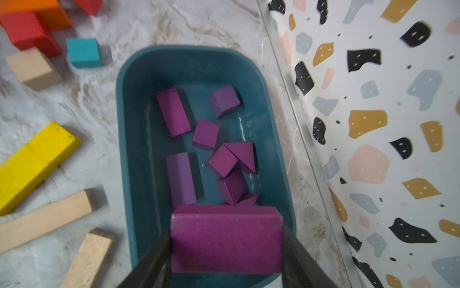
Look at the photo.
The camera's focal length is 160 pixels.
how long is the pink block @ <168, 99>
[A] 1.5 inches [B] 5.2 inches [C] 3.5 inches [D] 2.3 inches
[D]
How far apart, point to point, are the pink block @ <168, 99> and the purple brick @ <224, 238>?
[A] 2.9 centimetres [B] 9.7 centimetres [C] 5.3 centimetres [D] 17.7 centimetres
[D]
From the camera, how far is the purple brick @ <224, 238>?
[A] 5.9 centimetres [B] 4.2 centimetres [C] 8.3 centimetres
[C]
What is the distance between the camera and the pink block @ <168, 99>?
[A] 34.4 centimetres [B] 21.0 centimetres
[B]
